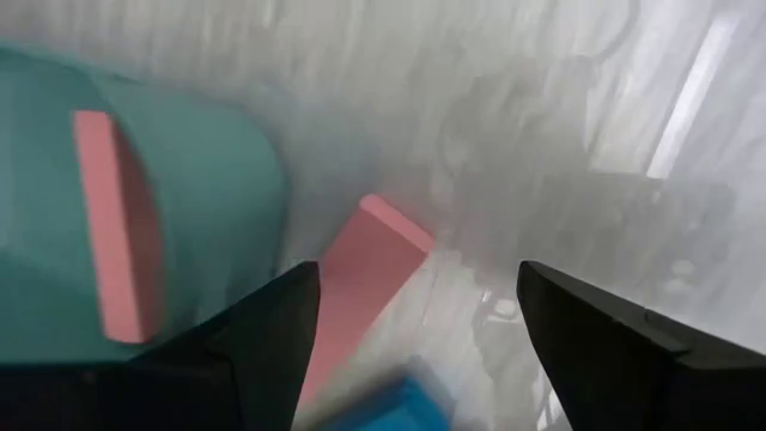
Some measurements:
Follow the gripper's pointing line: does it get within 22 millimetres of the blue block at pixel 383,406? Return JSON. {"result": false}
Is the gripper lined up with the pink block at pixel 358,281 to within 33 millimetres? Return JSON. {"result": true}
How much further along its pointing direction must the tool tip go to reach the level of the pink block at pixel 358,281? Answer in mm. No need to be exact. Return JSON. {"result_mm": 6}
